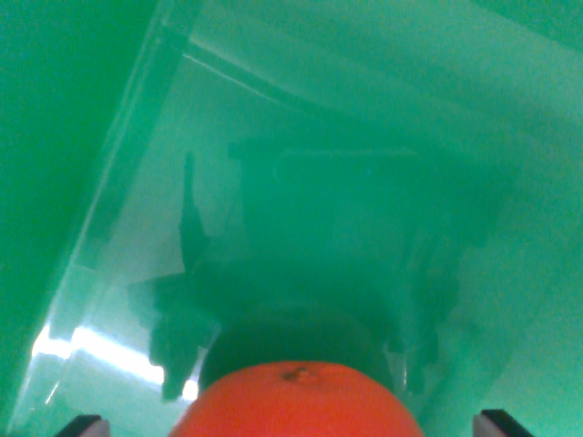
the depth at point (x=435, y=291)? 171 mm
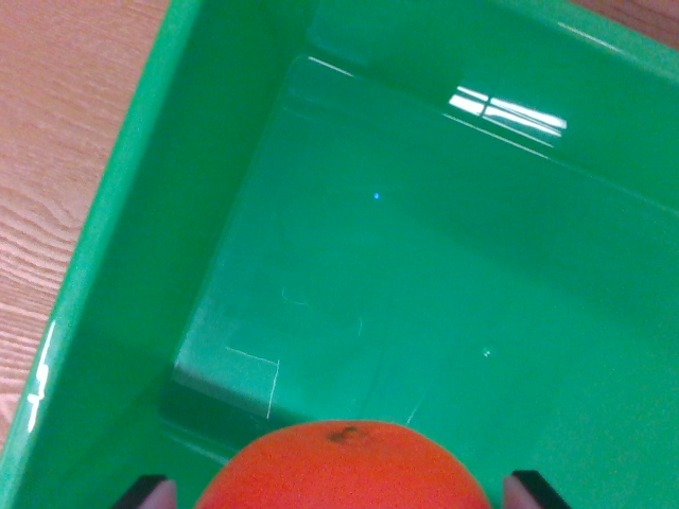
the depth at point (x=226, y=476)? 136 mm
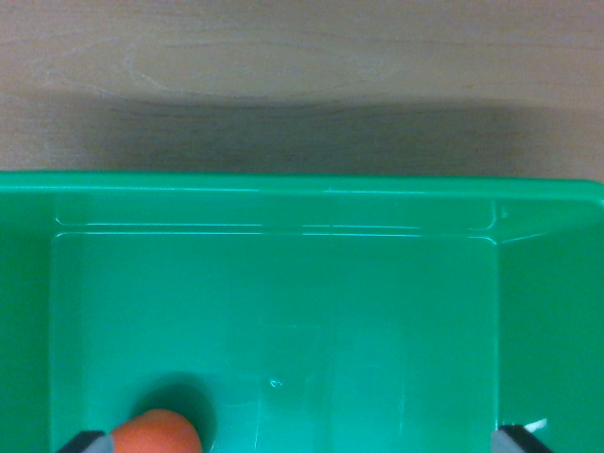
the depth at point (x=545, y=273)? 394 mm
